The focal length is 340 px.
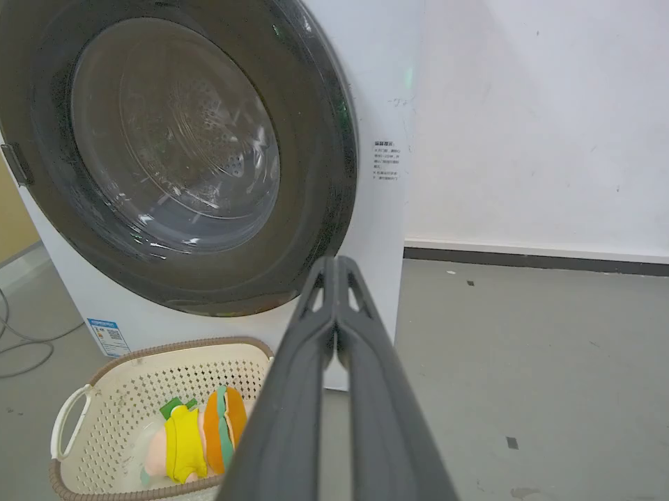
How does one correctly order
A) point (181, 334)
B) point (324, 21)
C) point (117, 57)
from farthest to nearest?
point (181, 334), point (117, 57), point (324, 21)

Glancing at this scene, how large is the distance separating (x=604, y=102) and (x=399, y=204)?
698 mm

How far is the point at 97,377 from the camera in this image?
0.532 m

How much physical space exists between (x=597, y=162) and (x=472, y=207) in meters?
0.311

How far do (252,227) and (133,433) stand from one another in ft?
1.433

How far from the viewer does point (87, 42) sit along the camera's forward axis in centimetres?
39.4

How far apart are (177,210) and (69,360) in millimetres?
536

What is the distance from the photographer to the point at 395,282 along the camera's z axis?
19.34 inches

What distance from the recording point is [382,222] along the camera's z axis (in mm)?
444

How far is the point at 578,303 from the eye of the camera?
0.886 metres

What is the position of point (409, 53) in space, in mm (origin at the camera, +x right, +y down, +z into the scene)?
(75, -197, 340)

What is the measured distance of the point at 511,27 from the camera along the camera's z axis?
2.370 feet

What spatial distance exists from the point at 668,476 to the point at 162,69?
3.159 ft

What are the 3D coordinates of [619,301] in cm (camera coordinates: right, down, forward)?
(74.9, 13.5, 88.6)

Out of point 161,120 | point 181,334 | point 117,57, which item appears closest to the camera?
point 117,57

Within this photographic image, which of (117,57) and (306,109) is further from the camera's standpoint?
(117,57)

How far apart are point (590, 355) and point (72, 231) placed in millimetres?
1022

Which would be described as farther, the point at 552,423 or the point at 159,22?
the point at 552,423

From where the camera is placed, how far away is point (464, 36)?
746mm

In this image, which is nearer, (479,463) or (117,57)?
(117,57)

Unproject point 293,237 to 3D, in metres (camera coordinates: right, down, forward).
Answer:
(-0.054, -0.016, 0.445)

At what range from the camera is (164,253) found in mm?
521

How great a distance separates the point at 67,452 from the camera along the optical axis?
0.438m
